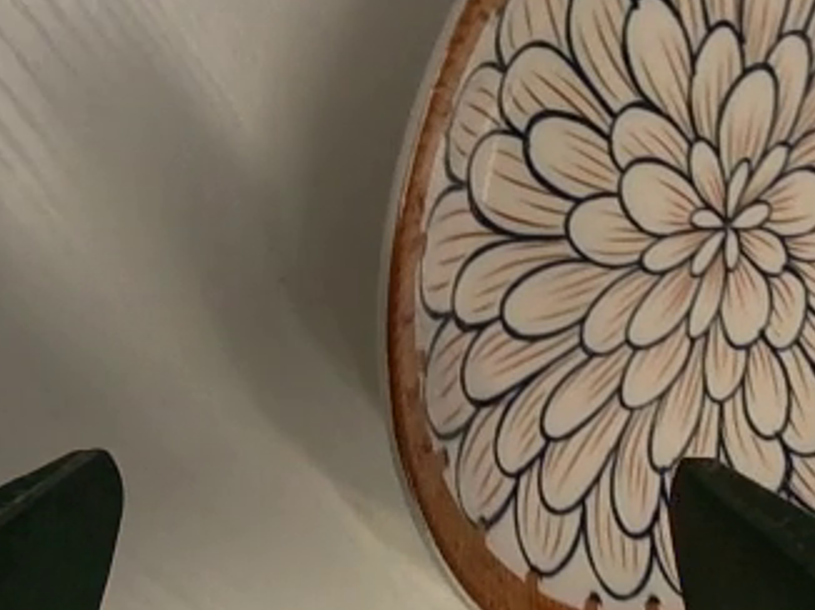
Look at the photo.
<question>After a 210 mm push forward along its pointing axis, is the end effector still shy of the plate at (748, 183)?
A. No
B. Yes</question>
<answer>A</answer>
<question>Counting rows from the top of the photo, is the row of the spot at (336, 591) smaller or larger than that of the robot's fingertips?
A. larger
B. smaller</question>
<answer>A</answer>
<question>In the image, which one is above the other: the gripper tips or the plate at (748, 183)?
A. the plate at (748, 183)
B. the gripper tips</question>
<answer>A</answer>
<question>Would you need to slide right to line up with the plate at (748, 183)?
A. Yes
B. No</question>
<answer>A</answer>
